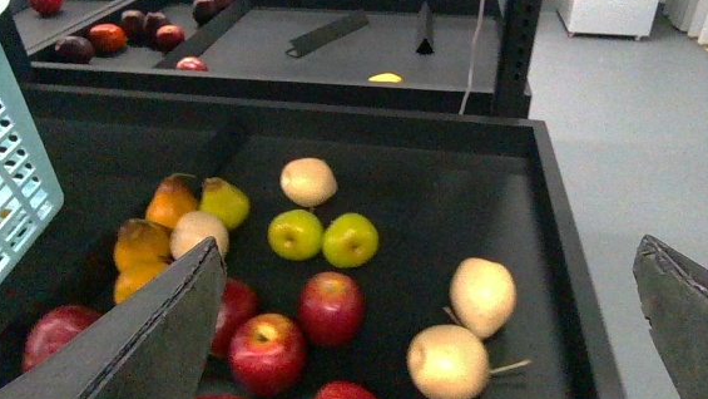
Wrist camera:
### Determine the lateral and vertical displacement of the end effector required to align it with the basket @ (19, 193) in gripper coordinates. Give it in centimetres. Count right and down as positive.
(-30.4, 17.4)

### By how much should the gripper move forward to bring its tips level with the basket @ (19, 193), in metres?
0.252

